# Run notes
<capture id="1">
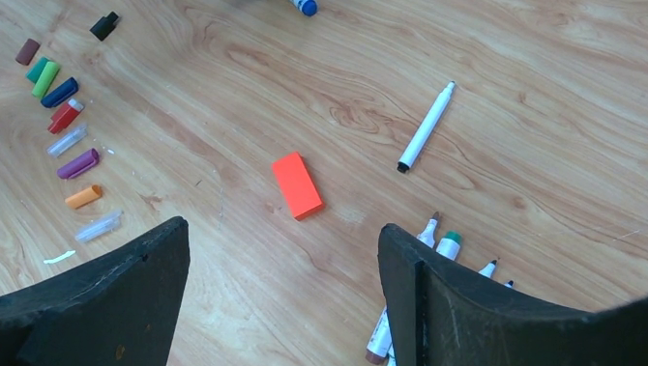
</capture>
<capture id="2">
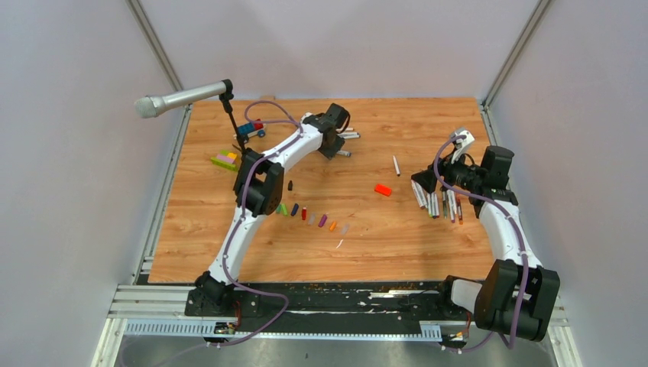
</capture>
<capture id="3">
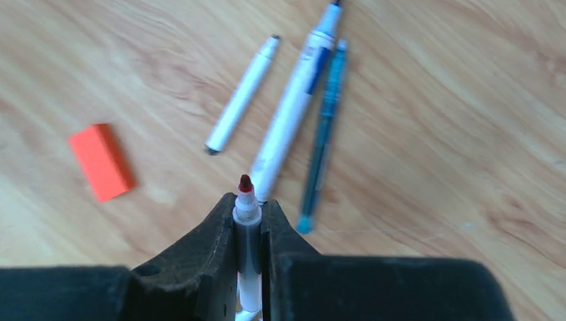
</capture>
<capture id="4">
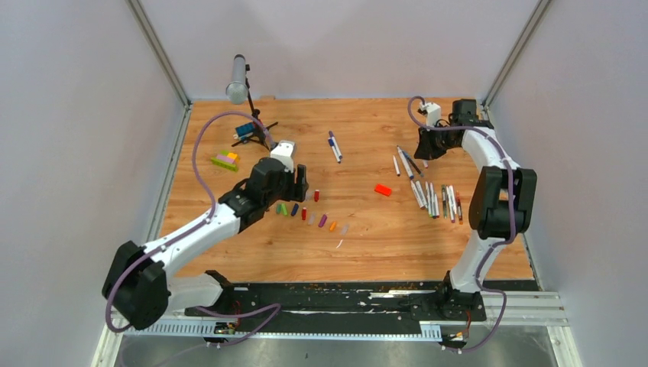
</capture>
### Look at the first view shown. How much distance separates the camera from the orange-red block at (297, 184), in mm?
321 mm

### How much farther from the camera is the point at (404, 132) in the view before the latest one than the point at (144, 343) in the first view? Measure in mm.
116 mm

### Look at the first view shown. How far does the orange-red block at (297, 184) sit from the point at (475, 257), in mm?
137 mm

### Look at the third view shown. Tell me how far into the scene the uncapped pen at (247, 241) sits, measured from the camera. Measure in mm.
115 mm

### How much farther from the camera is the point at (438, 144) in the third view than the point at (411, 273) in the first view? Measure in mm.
113 mm

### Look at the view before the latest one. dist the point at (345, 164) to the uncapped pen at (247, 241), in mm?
126 mm

